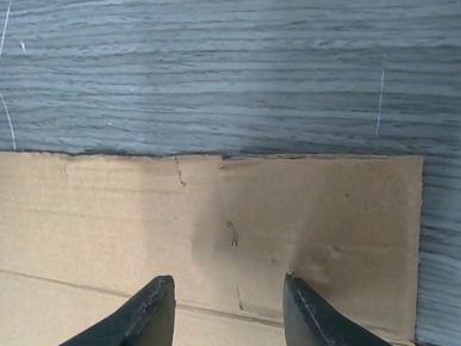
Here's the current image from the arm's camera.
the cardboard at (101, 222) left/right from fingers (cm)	left: 4.9
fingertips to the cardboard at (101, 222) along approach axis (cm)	3.7
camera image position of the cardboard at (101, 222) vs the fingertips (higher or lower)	higher
